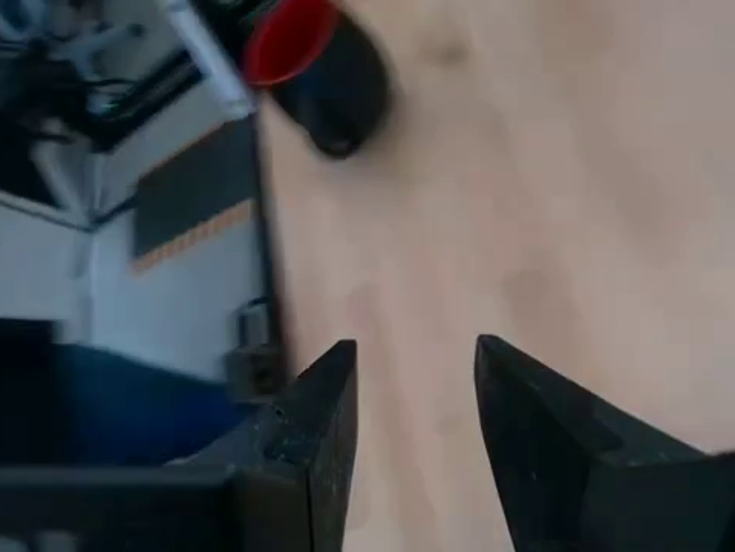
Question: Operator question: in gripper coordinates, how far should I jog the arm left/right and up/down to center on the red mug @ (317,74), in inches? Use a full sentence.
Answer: The sideways and vertical offset from the gripper's axis to the red mug @ (317,74) is 2 in to the left and 3 in up.

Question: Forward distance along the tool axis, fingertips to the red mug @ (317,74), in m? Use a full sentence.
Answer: Along the tool axis, the red mug @ (317,74) sits beyond the tool tip by 0.31 m.

